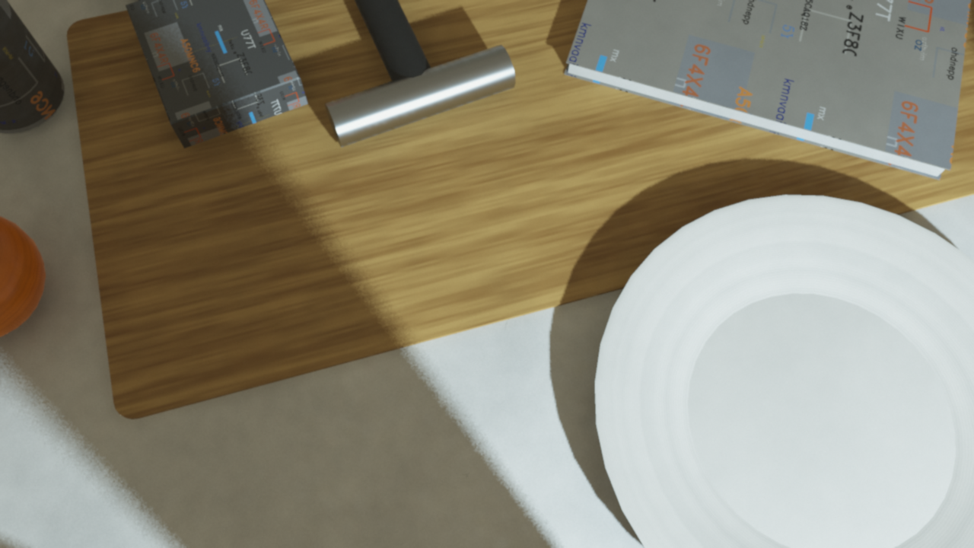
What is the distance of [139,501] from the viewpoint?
42.0cm

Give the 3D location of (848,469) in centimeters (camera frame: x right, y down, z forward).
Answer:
(18.5, 10.0, 43.2)

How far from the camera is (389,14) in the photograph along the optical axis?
0.507m

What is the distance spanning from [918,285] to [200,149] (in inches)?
16.32

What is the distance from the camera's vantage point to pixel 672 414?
43.8 centimetres

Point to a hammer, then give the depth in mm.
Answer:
(413, 79), 488 mm

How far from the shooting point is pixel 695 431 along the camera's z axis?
43.8 centimetres

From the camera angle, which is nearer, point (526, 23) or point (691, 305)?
point (691, 305)

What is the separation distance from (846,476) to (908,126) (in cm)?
21.4

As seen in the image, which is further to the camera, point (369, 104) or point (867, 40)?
point (867, 40)

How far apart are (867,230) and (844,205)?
0.061 feet

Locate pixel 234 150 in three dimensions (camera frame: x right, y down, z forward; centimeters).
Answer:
(-14.8, -7.3, 49.6)

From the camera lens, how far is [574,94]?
0.519 meters

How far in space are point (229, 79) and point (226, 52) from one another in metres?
0.019

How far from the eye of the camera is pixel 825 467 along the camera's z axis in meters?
0.433

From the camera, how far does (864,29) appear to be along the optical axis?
1.736ft

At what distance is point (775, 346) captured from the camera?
457 mm
